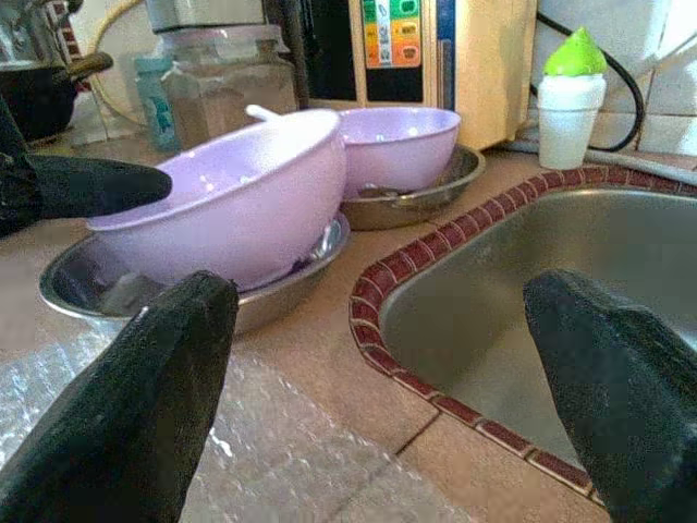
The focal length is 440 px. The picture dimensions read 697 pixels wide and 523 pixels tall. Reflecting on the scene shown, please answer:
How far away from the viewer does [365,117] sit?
401mm

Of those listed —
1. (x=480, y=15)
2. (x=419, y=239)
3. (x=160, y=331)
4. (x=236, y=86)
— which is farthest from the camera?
(x=236, y=86)

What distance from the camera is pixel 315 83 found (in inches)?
19.82

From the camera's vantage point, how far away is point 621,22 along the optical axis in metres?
0.413

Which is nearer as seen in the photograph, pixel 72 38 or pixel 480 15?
pixel 480 15

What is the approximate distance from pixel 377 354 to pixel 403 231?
0.134m

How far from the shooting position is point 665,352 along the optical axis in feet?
0.212

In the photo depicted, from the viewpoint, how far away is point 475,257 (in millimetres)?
328

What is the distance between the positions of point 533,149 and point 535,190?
0.317 ft

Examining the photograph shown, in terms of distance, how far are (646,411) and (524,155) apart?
1.435 ft

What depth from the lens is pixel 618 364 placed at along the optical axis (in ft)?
0.226

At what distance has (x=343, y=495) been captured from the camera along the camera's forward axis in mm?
135

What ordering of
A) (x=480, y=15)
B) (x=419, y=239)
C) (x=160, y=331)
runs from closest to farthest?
(x=160, y=331) < (x=419, y=239) < (x=480, y=15)

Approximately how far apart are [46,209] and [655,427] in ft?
0.836

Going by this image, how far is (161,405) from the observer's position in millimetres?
63

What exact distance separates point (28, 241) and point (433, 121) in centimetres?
36.6

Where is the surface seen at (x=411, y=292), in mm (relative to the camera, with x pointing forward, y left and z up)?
(277, -40, -23)

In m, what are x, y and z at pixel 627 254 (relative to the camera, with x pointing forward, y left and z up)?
(0.389, -0.251, 0.002)

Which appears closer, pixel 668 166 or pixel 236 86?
pixel 668 166

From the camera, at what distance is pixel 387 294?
260 millimetres

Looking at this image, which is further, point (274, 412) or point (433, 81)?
point (433, 81)

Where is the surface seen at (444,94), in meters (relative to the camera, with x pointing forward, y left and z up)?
(0.391, -0.087, 0.146)

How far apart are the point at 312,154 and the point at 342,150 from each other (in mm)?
32
